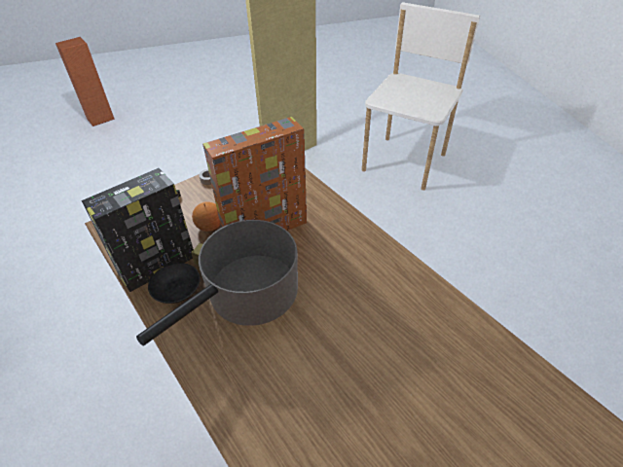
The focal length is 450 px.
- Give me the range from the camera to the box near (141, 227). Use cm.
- 92.2 cm
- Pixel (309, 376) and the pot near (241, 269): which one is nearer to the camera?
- pixel (309, 376)
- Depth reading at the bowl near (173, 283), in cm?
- 101.2 cm
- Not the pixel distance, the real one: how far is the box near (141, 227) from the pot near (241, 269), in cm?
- 23.9 cm
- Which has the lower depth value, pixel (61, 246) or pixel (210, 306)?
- pixel (210, 306)
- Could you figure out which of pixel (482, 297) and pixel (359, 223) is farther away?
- pixel (482, 297)
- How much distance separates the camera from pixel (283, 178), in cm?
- 101.2 cm
